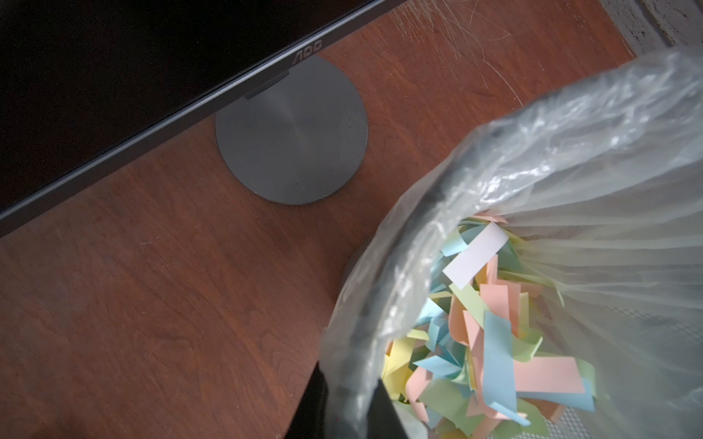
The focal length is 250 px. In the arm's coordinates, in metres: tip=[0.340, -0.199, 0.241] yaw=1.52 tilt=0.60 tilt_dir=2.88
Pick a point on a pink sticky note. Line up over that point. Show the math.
Pink sticky note: at (547, 374)
Where the gripper would land: (348, 361)
Gap right in the image: about 0.135 m
Gap up in the image: about -0.034 m
Image right, in the arm's axes = (cos(yaw), sin(yaw)) = (cos(1.52), sin(1.52)) = (0.051, 0.999)
Image up, in the arm's axes = (-sin(yaw), cos(yaw)) = (-0.999, 0.051)
Move = gap right * image right + gap up * image up = 0.135 * (0.051, 0.999) + (-0.034) * (-0.999, 0.051) = (0.041, 0.133) m
New position = tip + move = (0.340, -0.199) + (0.041, 0.133) = (0.381, -0.066) m
Distance to move = sqrt(0.041^2 + 0.133^2) = 0.139 m
Lined up before the move (within 0.02 m)? 0.139 >= 0.02, so no
